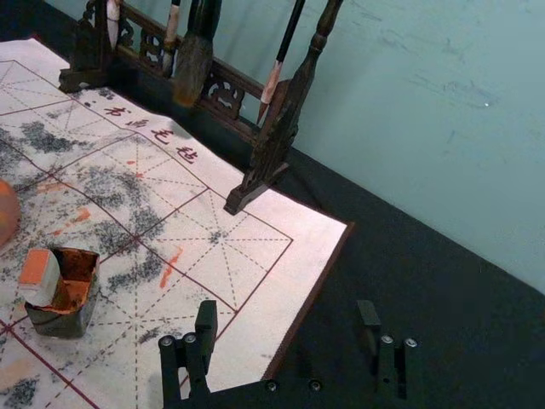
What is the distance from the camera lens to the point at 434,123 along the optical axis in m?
0.368

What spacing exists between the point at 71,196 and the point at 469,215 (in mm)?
415

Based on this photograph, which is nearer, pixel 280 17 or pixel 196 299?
pixel 196 299

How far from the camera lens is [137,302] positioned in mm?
232

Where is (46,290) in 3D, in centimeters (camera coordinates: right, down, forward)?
(-11.3, 4.3, 16.7)

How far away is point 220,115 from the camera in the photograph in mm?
342

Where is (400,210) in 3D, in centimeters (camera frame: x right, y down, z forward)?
(16.5, 0.7, 42.3)

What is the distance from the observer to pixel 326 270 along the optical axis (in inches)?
12.03

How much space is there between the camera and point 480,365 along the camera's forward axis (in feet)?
0.929

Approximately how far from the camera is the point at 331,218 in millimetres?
357

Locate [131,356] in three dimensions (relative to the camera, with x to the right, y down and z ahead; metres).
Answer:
(-0.086, 0.095, 0.207)

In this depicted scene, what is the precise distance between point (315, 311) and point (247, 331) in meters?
0.061

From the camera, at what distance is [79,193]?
278 mm

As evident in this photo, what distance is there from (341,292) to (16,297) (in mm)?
237

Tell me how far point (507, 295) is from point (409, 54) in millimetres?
281

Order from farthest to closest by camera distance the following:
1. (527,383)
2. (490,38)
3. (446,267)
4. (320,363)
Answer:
1. (446,267)
2. (490,38)
3. (527,383)
4. (320,363)

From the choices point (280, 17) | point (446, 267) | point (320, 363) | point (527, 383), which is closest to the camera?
point (320, 363)

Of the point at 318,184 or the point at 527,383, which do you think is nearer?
the point at 527,383

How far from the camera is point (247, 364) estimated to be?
0.738 feet

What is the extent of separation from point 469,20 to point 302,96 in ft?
0.603

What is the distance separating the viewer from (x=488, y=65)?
324 millimetres

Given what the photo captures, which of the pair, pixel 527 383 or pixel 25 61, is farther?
pixel 25 61

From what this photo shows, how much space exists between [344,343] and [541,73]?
0.305 m
